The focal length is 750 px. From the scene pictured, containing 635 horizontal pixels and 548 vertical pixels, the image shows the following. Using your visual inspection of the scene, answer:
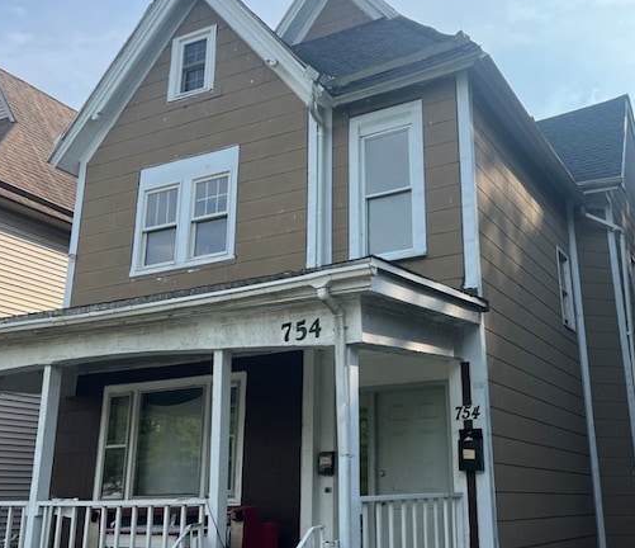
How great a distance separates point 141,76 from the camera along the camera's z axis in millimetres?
10317

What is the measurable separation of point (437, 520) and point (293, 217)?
11.9 feet

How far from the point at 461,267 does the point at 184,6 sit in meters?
5.62

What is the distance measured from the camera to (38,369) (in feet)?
25.4

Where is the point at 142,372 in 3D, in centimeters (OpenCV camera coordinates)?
(-220, 123, 936)

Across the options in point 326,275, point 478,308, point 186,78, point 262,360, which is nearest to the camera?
point 326,275

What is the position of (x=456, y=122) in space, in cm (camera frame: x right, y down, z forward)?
(145, -158, 788)

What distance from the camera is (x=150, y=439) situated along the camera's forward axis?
9167 mm

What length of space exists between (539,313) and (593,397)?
2.20 meters

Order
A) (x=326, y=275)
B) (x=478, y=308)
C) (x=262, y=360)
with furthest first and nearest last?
(x=262, y=360), (x=478, y=308), (x=326, y=275)

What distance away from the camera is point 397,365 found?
25.3ft

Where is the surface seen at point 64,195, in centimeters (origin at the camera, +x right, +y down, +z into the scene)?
(-510, -157, 1491)

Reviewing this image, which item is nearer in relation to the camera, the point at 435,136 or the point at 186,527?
the point at 186,527

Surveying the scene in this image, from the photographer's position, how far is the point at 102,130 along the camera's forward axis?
10396mm

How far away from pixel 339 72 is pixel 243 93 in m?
1.27

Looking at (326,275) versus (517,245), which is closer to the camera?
(326,275)

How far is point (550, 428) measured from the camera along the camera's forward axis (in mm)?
8957

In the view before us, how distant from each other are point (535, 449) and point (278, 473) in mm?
2810

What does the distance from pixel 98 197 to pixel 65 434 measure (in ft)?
10.5

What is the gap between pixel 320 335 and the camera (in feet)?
19.8

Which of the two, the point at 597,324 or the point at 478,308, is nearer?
the point at 478,308

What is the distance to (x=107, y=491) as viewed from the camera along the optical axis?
918 cm

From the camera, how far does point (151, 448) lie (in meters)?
9.14
